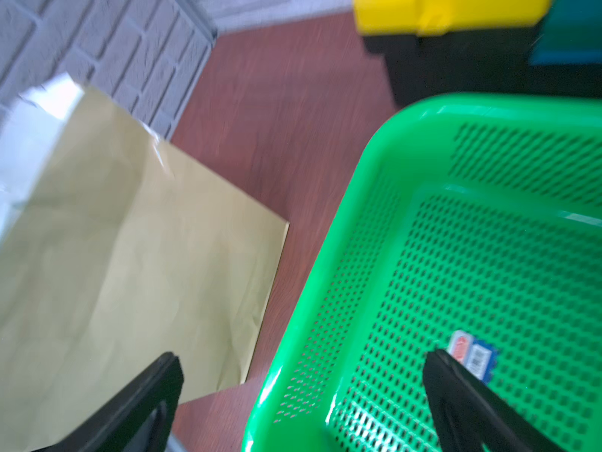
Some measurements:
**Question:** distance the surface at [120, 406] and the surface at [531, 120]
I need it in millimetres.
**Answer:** 267 mm.

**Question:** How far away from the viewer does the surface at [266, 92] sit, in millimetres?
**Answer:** 493 mm.

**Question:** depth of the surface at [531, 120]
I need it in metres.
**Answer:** 0.179 m.

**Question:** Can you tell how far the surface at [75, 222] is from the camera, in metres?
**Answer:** 0.166 m.

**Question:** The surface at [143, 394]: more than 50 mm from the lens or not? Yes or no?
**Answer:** Yes.

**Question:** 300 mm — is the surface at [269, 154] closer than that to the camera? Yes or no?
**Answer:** No.

